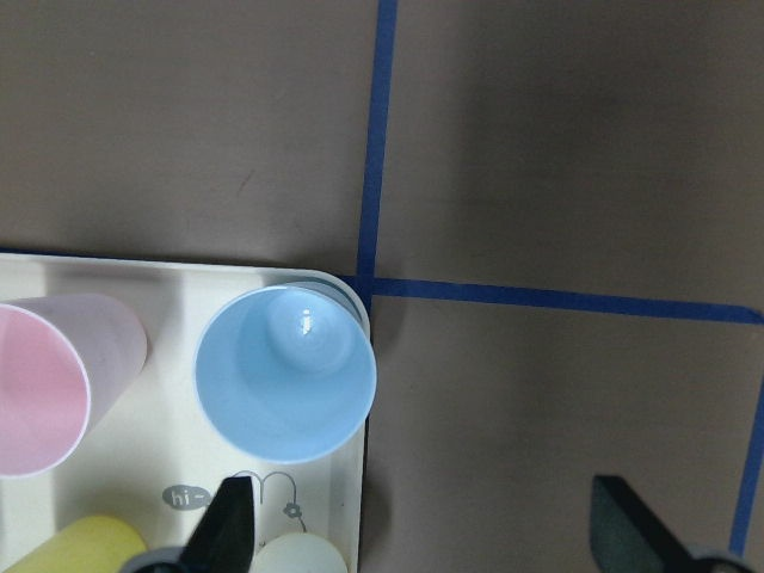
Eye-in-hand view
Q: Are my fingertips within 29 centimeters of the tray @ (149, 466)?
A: Yes
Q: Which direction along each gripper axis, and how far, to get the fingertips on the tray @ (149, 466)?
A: 13.0 centimeters left, then 4.3 centimeters down, then 11.0 centimeters forward
